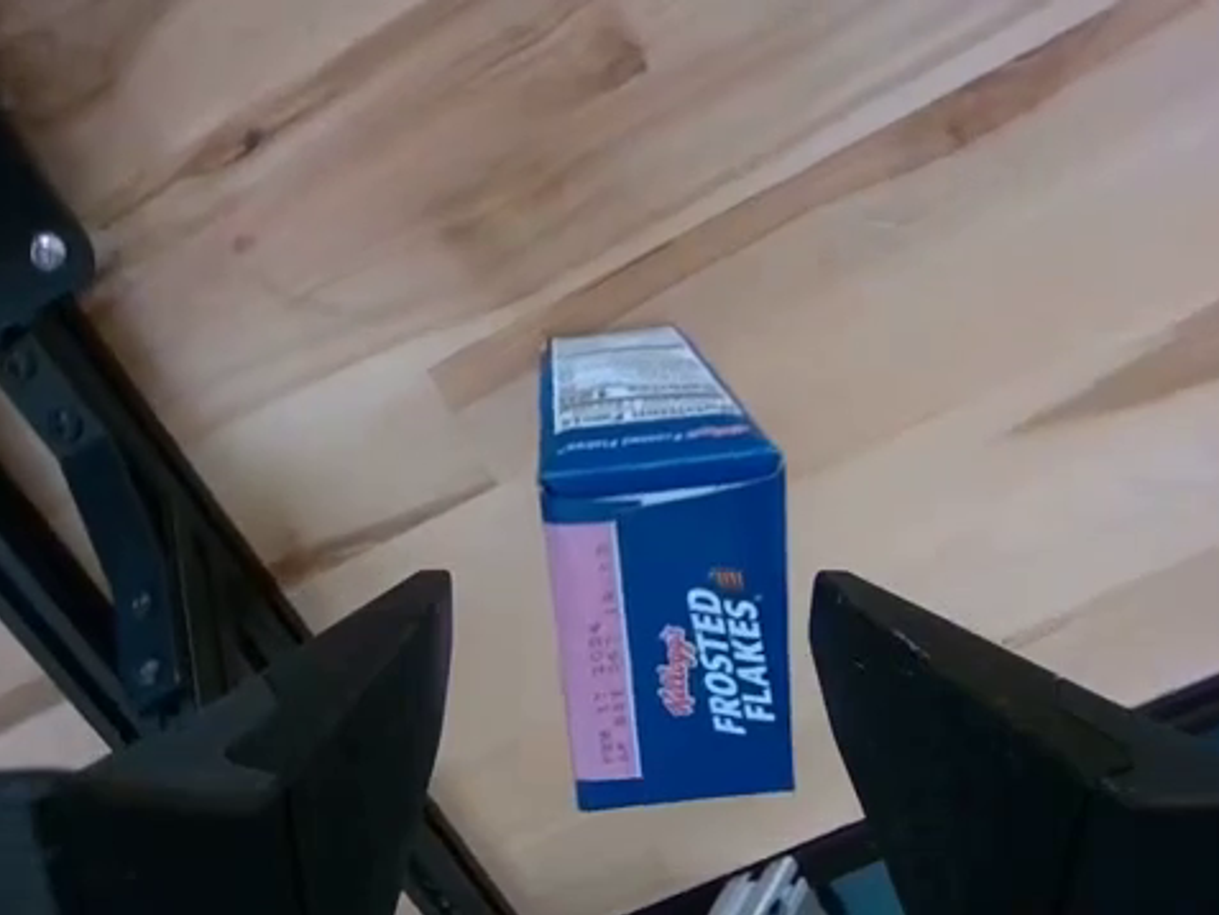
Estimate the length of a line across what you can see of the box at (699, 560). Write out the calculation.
Physical size ~ 4.1 cm
Edges: (551, 576), (784, 552)
Size in pixels = sqrt((784 - 551)**2 + (576 - 552)**2) = 234 px
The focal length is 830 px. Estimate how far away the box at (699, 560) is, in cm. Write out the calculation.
Depth = focal length * physical size / size in pixels = 830 * 4.1 / 234 = 14.5 cm
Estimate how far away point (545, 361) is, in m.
0.242
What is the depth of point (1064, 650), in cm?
30.1
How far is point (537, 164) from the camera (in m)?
0.238
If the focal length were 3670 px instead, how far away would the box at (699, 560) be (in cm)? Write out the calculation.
Depth = focal length * physical size / size in pixels = 3670 * 4.1 / 234 = 64.3 cm
